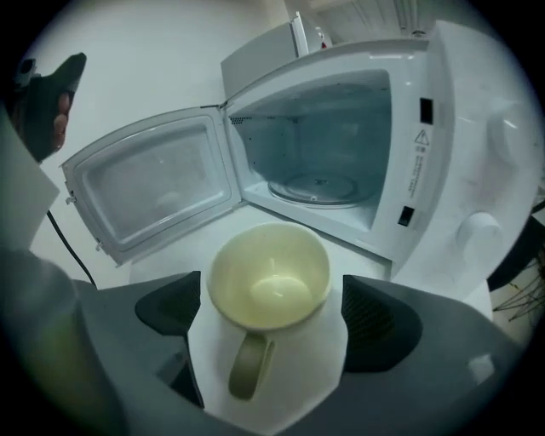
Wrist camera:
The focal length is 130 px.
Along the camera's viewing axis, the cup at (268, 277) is 14.5 centimeters out.
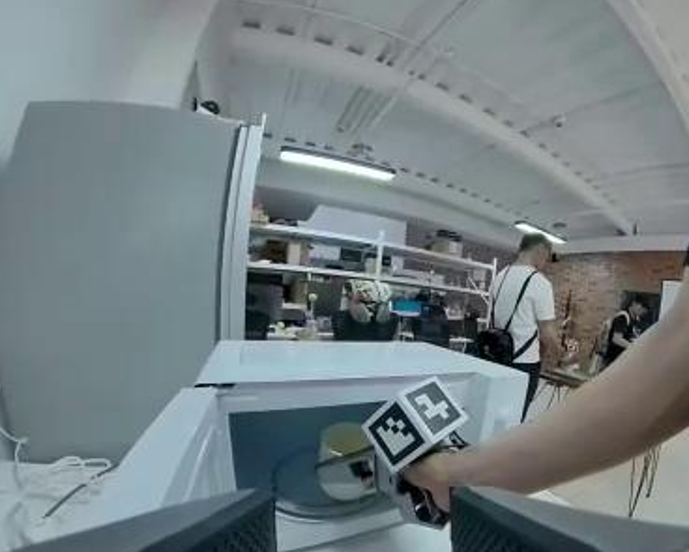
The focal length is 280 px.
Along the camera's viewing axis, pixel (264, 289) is 297.7 centimeters out.
